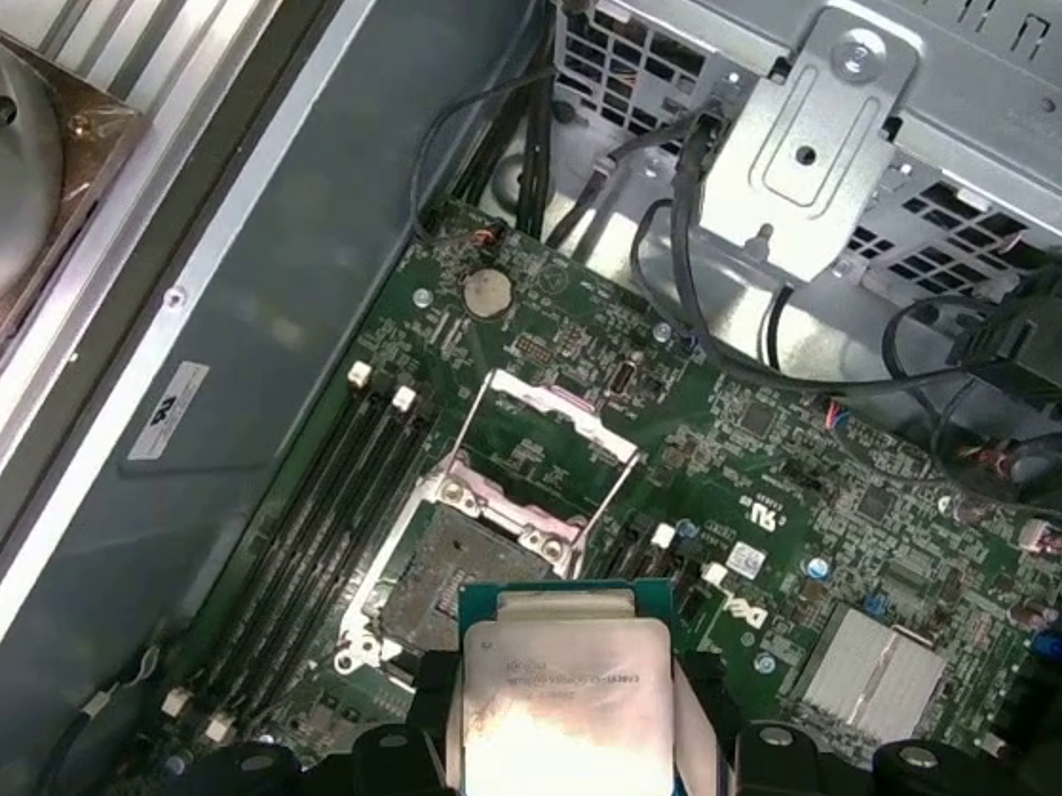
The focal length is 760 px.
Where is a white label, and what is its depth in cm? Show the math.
Position in the image: (166, 415)
Endpoints: (143, 458), (195, 363)
Size in pixels = √((195 − 143)² + (458 − 363)²) = 108 px
True size ≈ 3.0 cm
Distance from the camera = focal length × true size ÷ size in pixels = 760 × 3.0 ÷ 108 = 21.1 cm
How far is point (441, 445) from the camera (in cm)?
31.1
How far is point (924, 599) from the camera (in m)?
0.30
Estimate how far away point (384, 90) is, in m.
0.21
